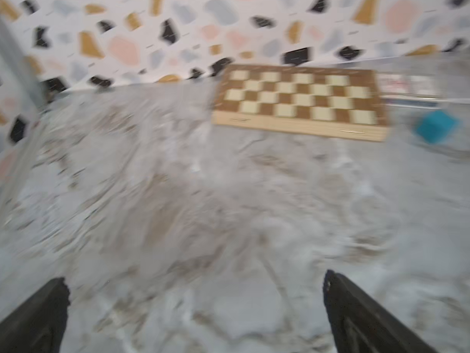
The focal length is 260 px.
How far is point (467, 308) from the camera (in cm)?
23.4
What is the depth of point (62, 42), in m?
0.476
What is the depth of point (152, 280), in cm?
27.6
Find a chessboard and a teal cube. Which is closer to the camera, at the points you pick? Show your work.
Chessboard: pixel (326, 101), depth: about 37.8 cm
Teal cube: pixel (436, 126), depth: about 33.3 cm
Compare the depths: 33.3 < 37.8
Answer: teal cube
